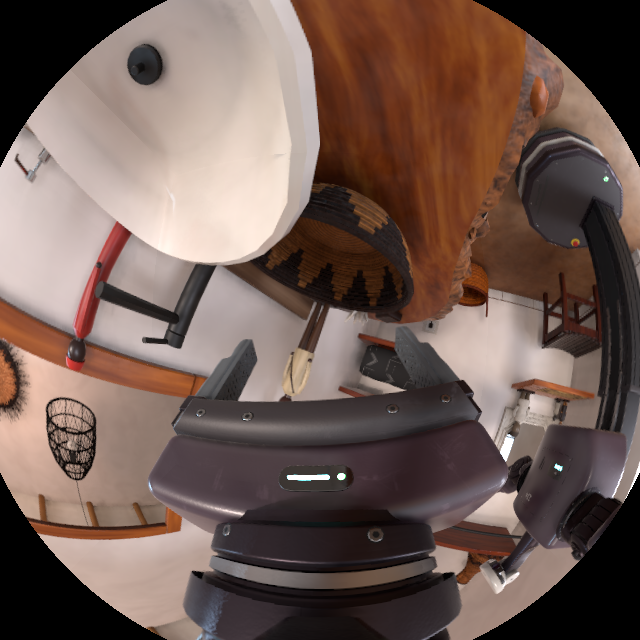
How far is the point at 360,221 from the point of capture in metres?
0.202

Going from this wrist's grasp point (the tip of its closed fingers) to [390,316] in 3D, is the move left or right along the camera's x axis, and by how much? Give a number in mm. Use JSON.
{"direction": "right", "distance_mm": 223}

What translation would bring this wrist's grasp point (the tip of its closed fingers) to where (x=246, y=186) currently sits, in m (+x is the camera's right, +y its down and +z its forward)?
(-0.078, -0.155, 0.016)

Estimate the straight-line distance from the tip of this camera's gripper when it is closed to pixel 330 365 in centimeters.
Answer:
111.4

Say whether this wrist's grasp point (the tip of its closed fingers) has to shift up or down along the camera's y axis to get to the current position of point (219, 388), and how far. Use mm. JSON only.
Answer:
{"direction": "down", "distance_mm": 18}

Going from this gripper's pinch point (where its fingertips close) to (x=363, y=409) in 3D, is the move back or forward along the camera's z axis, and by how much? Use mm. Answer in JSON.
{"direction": "back", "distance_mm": 96}

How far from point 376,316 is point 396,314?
0.081 metres

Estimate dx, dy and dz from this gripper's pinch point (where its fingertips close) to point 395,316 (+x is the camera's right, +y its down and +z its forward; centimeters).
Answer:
(24.1, -3.0, 49.9)

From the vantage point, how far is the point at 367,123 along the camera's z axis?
0.155 meters

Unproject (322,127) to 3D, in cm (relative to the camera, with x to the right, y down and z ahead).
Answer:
(0.3, -22.3, 17.7)

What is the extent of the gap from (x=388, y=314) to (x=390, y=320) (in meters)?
0.047

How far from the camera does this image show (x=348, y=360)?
1453 mm

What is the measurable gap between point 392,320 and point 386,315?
0.124 feet

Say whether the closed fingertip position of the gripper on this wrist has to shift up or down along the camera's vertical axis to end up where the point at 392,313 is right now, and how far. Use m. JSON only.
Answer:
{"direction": "up", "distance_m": 0.040}

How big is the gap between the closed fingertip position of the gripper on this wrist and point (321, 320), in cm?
66.2

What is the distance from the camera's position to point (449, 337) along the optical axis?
1521 mm

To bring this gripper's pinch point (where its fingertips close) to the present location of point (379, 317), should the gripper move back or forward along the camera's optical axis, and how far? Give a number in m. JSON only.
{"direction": "forward", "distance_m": 0.550}

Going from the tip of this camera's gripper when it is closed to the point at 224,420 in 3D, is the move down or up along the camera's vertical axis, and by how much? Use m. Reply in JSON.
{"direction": "down", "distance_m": 0.017}

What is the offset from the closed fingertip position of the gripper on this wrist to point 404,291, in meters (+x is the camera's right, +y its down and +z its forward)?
(0.127, -0.063, 0.147)

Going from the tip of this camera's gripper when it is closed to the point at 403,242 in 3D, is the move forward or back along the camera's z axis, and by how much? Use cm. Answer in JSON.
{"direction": "forward", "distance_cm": 7.9}
